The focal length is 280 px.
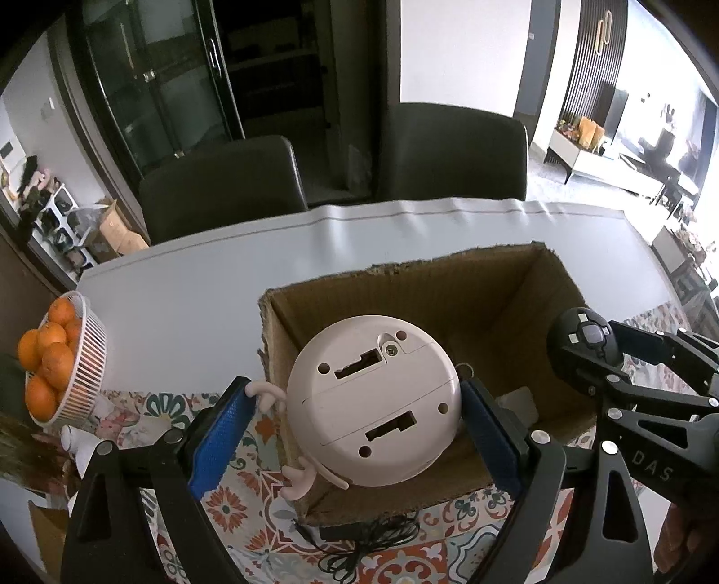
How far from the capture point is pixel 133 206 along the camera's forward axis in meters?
1.150

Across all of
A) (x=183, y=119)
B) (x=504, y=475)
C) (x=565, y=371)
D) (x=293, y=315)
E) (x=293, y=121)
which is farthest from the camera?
(x=293, y=121)

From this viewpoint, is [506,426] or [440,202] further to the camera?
[440,202]

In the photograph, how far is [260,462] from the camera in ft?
0.829

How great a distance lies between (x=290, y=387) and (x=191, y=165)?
51.4 cm

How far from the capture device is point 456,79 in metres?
0.840

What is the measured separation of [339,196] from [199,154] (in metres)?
1.215

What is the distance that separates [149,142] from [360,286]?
1.558m

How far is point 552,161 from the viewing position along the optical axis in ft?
6.057

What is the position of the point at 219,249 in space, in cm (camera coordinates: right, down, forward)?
(-22.9, -9.4, 41.8)

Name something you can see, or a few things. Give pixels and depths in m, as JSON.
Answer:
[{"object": "round clock", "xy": [373, 404], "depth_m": 0.094}]

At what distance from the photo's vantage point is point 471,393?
3.83 inches

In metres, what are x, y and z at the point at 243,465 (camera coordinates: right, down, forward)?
(-0.124, 0.176, 0.250)

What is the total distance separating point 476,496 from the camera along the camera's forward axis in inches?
8.67

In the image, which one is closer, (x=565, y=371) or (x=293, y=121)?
(x=565, y=371)

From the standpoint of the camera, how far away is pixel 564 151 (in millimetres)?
1601

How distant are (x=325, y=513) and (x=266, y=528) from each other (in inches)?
7.02

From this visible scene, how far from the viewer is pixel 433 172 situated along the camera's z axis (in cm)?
56.7
